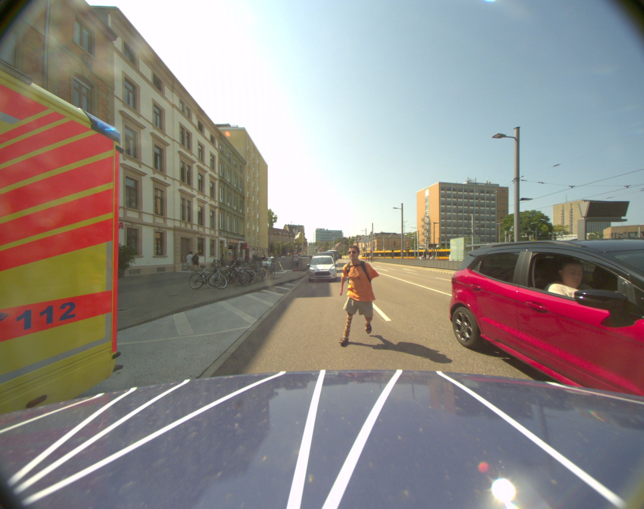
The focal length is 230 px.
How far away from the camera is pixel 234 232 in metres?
33.4

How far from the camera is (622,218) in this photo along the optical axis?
31.8ft

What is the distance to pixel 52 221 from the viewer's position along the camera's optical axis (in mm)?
1643

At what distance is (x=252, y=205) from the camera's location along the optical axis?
41.3m

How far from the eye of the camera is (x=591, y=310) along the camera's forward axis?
2.30 m

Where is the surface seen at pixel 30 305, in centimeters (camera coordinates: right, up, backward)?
(-199, -33, -153)

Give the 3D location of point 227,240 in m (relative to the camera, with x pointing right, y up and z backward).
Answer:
(-13.06, 2.19, -31.00)

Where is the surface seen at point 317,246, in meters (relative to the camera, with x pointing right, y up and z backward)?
(-1.69, 2.85, -62.55)

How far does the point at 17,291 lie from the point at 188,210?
80.2 feet

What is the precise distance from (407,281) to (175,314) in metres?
11.6

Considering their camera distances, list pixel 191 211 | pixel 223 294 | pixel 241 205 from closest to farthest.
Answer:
pixel 223 294
pixel 191 211
pixel 241 205

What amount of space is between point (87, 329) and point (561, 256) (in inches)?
189

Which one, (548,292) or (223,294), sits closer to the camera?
(548,292)

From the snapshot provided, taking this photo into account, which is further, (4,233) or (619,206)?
(619,206)

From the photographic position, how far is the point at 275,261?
21.9 m

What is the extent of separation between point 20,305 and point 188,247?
23917mm

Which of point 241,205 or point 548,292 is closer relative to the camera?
point 548,292

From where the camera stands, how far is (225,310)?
22.2 ft

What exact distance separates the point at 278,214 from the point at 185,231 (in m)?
51.8

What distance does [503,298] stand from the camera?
2.81 meters

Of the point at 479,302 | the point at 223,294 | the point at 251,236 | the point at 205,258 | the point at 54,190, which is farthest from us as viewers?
the point at 251,236

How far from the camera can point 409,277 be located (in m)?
16.1

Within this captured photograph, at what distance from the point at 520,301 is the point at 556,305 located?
327 millimetres
